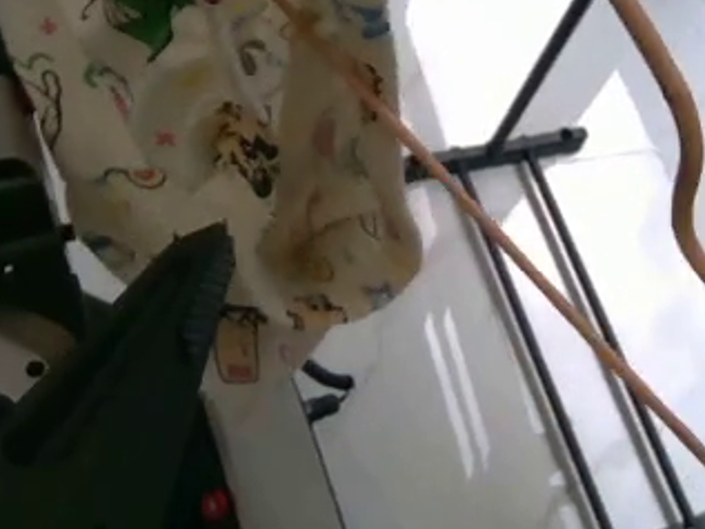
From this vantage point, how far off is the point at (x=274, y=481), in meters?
0.879m.

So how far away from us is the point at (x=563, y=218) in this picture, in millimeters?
1219mm.

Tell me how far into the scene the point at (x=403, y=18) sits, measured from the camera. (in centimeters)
133.1cm.

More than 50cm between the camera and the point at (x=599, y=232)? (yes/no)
Yes.

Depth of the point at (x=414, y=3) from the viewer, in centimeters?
135.2cm.

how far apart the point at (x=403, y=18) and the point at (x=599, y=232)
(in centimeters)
53.7cm.

